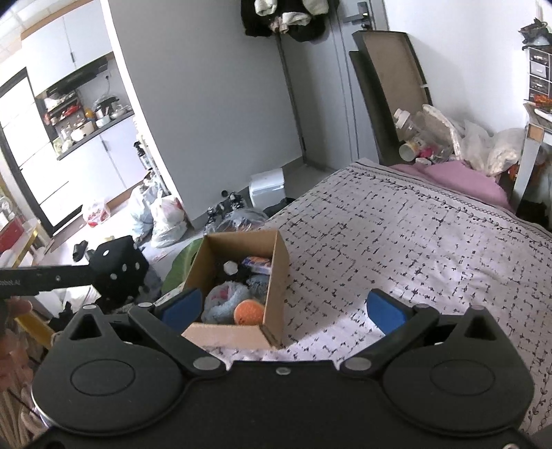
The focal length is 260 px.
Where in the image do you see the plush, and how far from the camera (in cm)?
(224, 299), 42.0 cm

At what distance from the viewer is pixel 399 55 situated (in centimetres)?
75.9

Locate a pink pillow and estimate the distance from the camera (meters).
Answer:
[459, 179], 0.578 meters

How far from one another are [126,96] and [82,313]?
2.895m

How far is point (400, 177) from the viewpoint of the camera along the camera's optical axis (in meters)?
0.638

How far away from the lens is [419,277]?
1.353 ft

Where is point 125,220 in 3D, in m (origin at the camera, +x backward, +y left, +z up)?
(-1.895, 1.345, 0.066)

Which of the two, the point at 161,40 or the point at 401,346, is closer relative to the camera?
the point at 401,346

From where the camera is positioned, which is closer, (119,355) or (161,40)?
(119,355)

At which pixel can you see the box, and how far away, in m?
(276, 273), 0.416 m

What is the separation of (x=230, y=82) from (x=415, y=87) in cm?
98.2

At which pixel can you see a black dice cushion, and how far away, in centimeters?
(119, 273), 107.0 centimeters

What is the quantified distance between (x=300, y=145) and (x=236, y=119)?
54.8 centimetres

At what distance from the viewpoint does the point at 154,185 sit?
1502mm

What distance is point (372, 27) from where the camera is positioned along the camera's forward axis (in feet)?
2.742

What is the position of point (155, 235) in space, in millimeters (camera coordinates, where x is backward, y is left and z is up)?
(-1454, 787, -44)

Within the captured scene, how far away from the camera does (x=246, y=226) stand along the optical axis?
1.356 metres

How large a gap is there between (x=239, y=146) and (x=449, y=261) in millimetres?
1350

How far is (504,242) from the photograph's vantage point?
38.3 centimetres

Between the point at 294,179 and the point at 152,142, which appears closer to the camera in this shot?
the point at 152,142

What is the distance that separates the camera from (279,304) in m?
0.412
